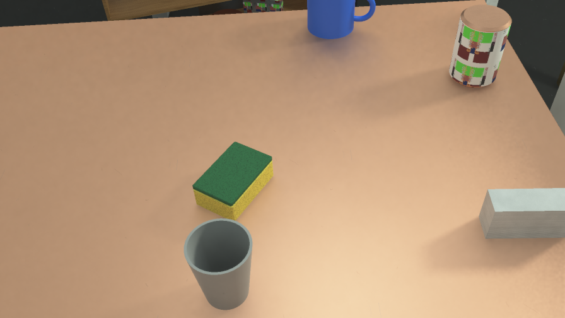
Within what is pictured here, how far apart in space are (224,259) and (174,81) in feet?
1.30

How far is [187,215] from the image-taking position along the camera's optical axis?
729 millimetres

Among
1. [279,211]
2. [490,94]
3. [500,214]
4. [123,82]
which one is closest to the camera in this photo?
[500,214]

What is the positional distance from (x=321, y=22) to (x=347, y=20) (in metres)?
0.05

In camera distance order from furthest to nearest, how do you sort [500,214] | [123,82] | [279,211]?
[123,82], [279,211], [500,214]

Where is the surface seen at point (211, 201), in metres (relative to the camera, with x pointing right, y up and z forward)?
(-0.091, -0.054, 0.713)

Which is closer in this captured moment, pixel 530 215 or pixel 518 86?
pixel 530 215

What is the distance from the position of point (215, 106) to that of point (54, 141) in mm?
248

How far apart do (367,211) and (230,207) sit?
0.18 m

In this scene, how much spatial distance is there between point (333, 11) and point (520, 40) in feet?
6.50

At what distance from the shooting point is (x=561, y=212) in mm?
648

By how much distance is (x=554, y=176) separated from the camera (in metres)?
0.75

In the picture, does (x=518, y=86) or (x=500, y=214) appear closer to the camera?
(x=500, y=214)

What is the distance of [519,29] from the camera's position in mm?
2699

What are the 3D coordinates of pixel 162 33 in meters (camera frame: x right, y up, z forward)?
(-0.224, 0.233, 1.041)

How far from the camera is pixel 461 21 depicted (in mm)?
839

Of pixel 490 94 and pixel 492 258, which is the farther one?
pixel 490 94

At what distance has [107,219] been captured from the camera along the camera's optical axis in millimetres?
729

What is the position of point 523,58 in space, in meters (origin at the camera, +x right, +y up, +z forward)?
(1.089, 0.453, 2.528)

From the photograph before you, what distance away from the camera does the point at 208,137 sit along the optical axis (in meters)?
0.83

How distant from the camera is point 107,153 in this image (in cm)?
81.7

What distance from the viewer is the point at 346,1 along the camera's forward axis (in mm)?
962

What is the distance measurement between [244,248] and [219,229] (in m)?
0.04
